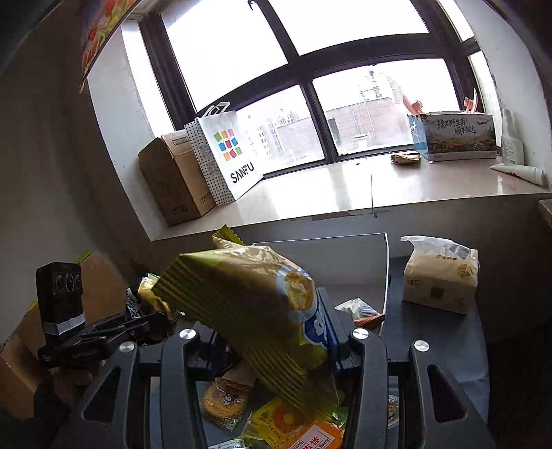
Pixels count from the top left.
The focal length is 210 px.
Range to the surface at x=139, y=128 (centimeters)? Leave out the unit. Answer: 80.9
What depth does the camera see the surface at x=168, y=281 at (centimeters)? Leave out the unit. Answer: 7.1
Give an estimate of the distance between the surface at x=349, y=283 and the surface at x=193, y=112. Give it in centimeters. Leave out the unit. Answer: 124.3
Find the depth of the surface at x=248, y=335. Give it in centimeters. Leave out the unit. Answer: 7.7
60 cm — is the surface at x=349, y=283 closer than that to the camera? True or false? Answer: True.
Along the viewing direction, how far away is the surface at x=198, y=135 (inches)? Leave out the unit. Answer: 30.3
